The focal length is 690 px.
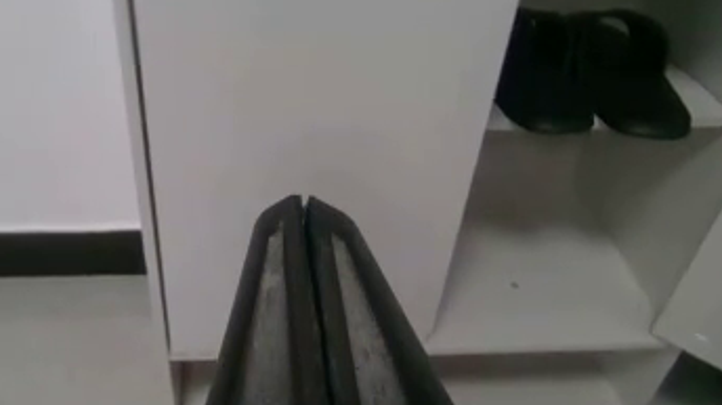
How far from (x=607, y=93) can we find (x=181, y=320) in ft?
1.182

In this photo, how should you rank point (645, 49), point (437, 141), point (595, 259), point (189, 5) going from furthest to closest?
point (595, 259), point (645, 49), point (437, 141), point (189, 5)

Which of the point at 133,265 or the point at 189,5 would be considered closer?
the point at 189,5

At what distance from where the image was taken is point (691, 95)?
58.3 cm

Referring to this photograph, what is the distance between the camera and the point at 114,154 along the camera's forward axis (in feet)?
2.222

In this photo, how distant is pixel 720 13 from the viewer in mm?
576

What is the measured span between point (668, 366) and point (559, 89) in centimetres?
26.8

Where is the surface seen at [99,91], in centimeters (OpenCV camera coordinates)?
(-25.0, -10.7, 63.6)

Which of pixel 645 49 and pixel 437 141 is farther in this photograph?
pixel 645 49

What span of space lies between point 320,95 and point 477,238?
33.1cm

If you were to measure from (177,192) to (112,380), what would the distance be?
0.313m

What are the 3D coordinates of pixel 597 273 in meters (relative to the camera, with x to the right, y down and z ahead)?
(0.216, 0.068, 0.680)

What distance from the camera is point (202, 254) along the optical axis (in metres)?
0.468

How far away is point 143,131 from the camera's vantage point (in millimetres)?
400

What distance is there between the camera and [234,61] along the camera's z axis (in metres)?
0.389

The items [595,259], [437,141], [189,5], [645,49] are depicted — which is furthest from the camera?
[595,259]

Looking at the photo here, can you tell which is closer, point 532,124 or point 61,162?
point 532,124

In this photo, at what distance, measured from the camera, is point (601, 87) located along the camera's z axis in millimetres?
559

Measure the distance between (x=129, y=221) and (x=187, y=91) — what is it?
377 millimetres

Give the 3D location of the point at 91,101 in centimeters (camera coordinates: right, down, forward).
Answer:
(-26.1, -9.8, 64.2)

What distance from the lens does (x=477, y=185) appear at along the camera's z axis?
760 mm

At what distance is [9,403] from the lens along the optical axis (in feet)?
2.012

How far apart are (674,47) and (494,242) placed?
0.223m
